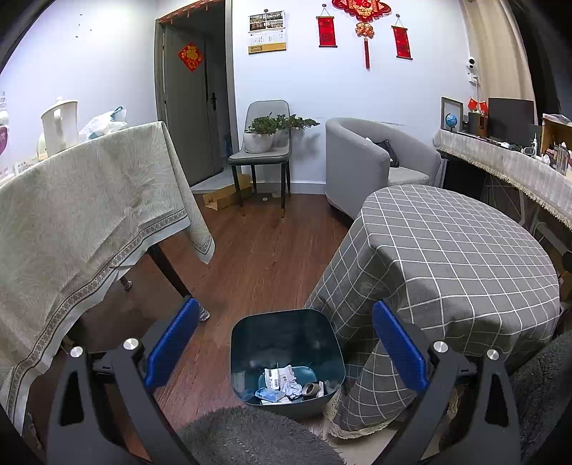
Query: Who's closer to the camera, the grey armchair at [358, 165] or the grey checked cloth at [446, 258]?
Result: the grey checked cloth
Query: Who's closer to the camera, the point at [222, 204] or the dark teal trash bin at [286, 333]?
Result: the dark teal trash bin at [286, 333]
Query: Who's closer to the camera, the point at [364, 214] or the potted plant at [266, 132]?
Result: the point at [364, 214]
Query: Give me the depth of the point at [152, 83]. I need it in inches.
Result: ~58.6 inches
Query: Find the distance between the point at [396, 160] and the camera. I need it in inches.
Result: ~53.5 inches
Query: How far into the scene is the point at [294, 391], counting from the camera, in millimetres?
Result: ~515 millimetres
